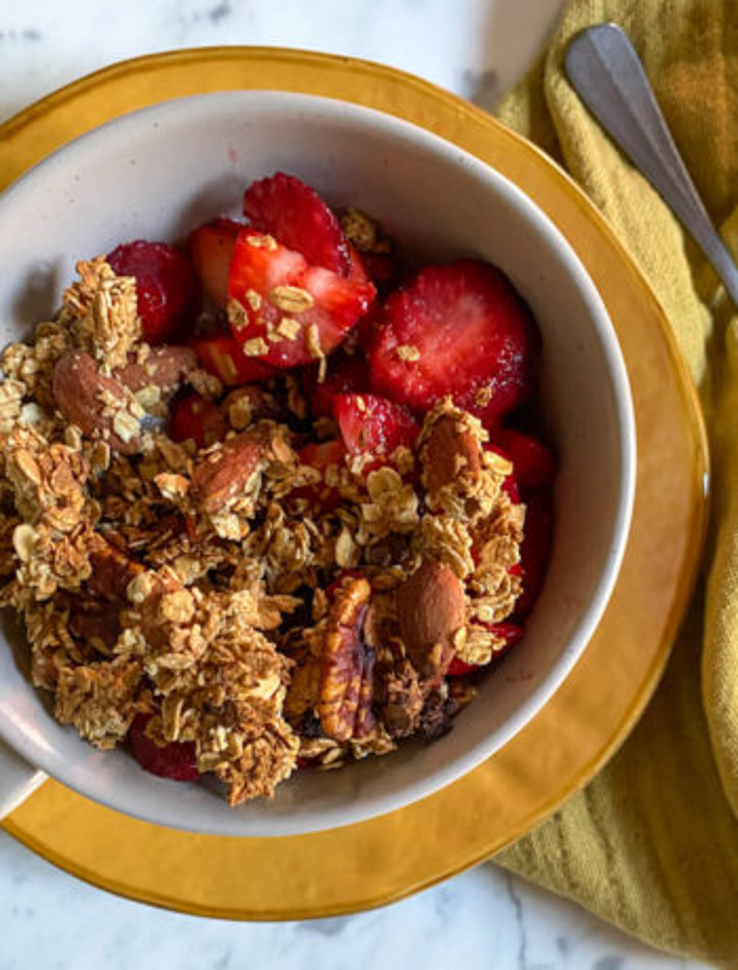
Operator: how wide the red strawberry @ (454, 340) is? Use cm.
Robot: 3.1 centimetres
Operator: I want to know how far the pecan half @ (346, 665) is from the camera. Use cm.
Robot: I'd estimate 32.2 centimetres.
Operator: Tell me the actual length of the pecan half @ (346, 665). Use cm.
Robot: I make the pecan half @ (346, 665) about 3.0 centimetres.
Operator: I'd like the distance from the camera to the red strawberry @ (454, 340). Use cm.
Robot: The red strawberry @ (454, 340) sits about 34.0 centimetres away.
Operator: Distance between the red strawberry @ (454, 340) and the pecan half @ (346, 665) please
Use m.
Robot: Somewhere around 0.067 metres.
